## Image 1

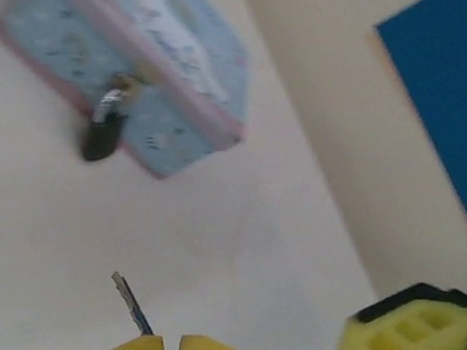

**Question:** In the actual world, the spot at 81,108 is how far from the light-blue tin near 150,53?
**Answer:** 6.9 cm

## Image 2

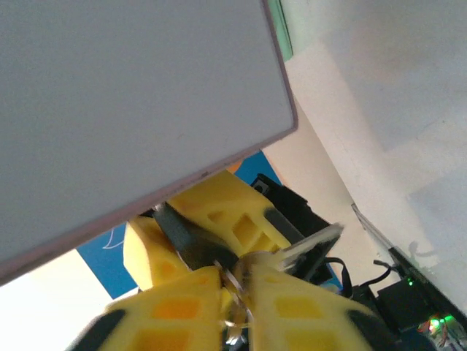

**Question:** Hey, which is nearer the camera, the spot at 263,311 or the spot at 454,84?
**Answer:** The spot at 263,311

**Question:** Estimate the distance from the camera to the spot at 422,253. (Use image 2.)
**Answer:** 34.4 cm

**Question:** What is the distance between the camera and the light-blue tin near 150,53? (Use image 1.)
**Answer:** 32.5 cm

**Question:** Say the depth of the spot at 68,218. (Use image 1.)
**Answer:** 31.0 cm

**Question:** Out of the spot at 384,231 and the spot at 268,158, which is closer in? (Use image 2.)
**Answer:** The spot at 384,231

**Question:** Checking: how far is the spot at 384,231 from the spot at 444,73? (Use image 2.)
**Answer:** 42.9 cm

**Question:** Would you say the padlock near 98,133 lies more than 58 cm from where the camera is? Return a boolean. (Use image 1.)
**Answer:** False

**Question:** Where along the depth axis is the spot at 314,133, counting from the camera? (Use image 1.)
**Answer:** 77.0 cm

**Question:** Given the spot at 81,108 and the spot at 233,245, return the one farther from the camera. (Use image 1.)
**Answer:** The spot at 233,245

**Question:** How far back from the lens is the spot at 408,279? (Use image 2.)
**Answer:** 44.5 cm

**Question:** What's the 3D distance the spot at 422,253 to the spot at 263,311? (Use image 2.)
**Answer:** 36.4 cm

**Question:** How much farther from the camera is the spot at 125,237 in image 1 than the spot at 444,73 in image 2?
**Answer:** 20.9 cm

